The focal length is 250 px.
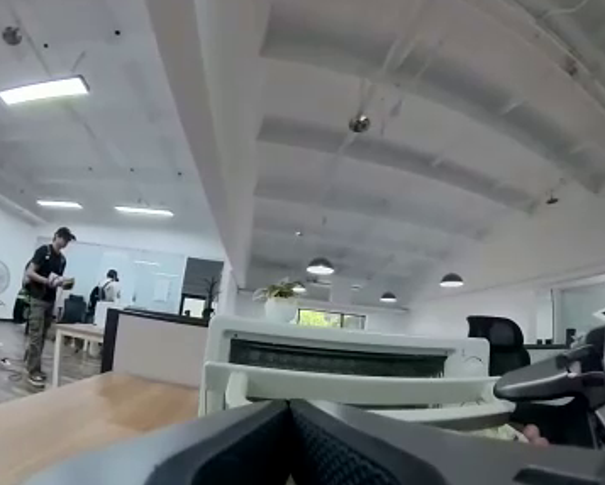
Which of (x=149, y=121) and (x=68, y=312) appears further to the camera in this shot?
(x=68, y=312)

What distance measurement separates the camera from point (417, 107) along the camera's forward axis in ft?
9.386

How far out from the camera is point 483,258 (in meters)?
5.156

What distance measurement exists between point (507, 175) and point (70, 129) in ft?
23.409

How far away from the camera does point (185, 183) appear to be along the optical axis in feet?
16.057

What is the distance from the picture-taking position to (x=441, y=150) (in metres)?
3.485

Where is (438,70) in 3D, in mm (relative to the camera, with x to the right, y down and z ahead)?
(1412, -1817, 2304)

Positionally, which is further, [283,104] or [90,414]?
[283,104]

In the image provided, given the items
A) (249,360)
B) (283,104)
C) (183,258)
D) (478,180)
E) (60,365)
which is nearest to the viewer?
(249,360)

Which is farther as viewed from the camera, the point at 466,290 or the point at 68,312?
the point at 466,290

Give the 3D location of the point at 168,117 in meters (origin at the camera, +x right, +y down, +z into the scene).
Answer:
(-1.889, -1.851, 3.284)

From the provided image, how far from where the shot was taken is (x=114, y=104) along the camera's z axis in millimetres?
2901

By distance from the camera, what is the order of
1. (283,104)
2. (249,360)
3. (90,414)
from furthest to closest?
(283,104)
(90,414)
(249,360)

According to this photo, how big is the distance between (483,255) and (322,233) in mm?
3730

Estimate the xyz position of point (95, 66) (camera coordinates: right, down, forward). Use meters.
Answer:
(-2.421, -2.225, 2.262)

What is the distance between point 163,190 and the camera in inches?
195.11

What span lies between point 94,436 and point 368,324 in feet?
20.886

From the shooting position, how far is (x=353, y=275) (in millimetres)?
6384

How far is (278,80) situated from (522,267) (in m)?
5.432

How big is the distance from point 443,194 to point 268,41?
368.7cm

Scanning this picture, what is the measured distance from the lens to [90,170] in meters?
4.265

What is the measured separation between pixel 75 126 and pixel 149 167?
154.7 centimetres

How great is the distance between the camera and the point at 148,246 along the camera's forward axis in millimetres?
5051
